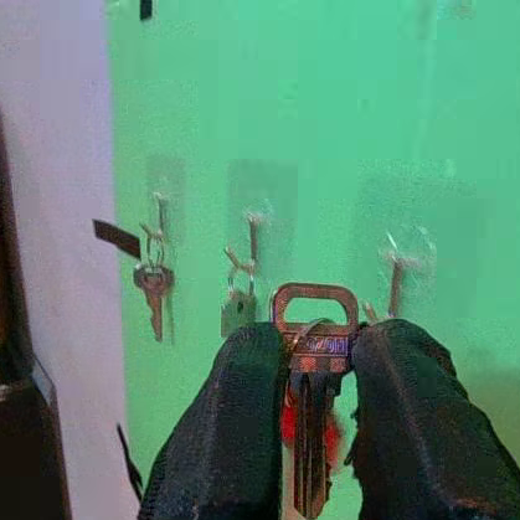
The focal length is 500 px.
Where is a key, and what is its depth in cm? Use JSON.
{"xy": [320, 344], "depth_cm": 10.5}
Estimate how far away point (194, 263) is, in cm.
26.1
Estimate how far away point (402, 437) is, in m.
0.068
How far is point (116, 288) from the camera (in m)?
0.392
